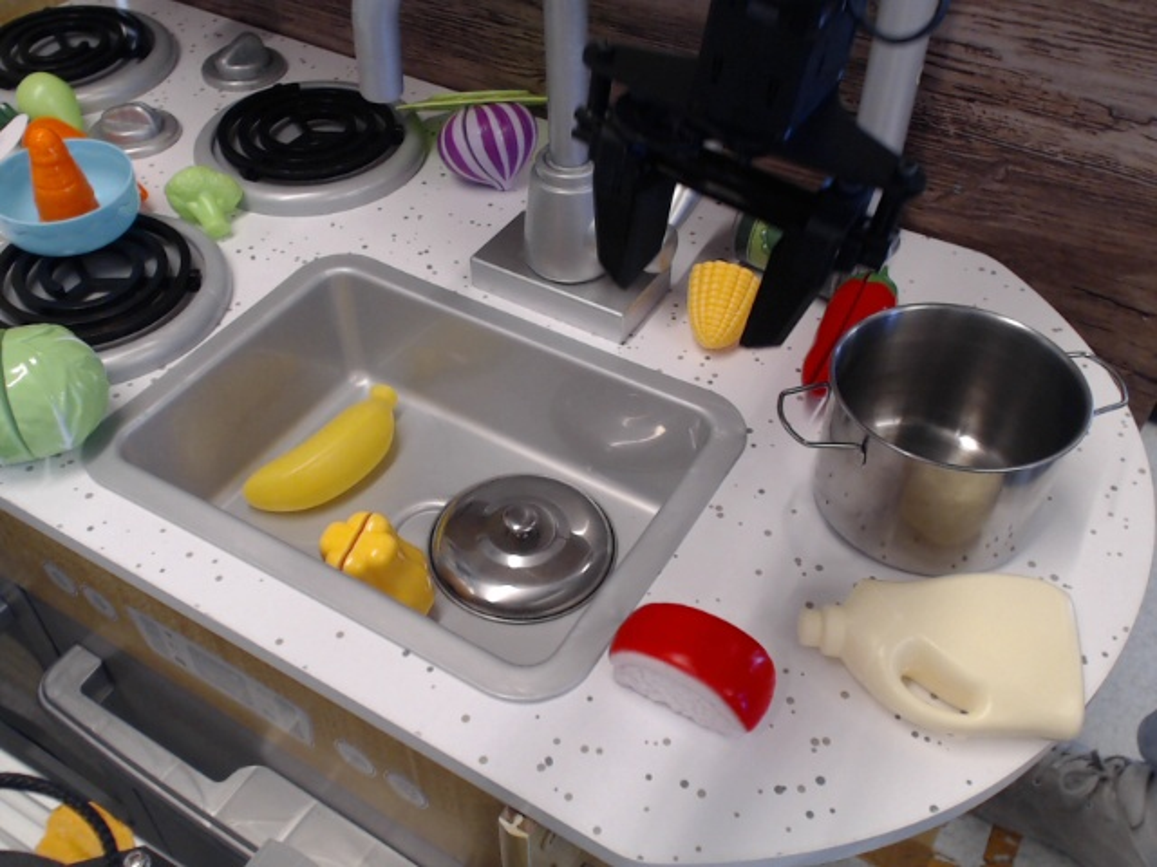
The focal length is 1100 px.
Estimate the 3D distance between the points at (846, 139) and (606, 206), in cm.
7.3
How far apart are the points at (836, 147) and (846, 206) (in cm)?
1.6
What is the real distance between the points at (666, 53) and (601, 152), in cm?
3.4
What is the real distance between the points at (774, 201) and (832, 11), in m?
0.05
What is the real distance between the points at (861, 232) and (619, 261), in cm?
7.8
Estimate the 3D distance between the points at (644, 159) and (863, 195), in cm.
6.3
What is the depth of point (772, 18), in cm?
27.1
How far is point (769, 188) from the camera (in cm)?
31.1
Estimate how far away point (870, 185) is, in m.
0.29
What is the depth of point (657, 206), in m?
0.35
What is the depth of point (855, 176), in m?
0.29
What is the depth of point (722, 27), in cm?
28.0
